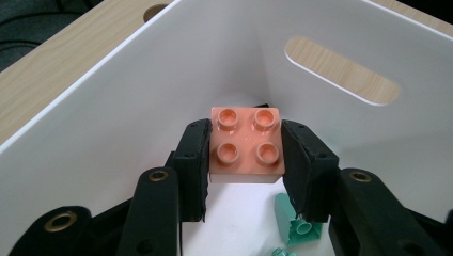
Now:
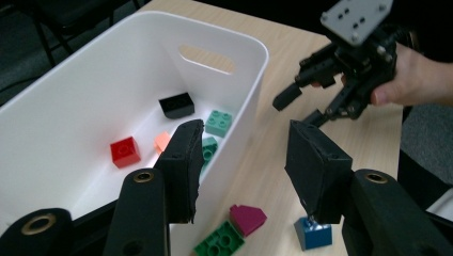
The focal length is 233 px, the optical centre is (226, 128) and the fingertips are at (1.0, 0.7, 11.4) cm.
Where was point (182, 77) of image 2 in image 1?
[269, 82]
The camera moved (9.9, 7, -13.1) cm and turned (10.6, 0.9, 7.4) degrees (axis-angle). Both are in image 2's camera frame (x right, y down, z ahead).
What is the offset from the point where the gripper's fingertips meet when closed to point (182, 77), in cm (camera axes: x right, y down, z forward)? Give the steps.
Same point in image 1: (269, 82)
Lens distortion: small
Without the rotation = (269, 82) rotated by (-10.6, -0.9, -7.4) degrees = (261, 121)
Parallax in x = 261 - 182 = 79 px
Pixels from centre = 261 - 226 = 35 px
Depth = (focal length * move right - pixels from centre * move ahead) / parallax = (233 * 9.9 - 35 * (-13.1)) / 79 = (2306.7 - (-458.5)) / 79 = 2765.2 / 79 = 35.0 cm
Right of the camera = (x - centre x) * depth / focal length = (182 - 226) * 35.0 / 233 = -6.6 cm
Down from the camera = (y - centre y) * depth / focal length = (77 - 128) * 35.0 / 233 = -7.7 cm
Offset = (right, down, depth) - fingertips = (-6.6, -7.7, 35.0) - (1.0, 0.7, 11.4) = (-7.6, -8.4, 23.6) cm
Between the fingers? no
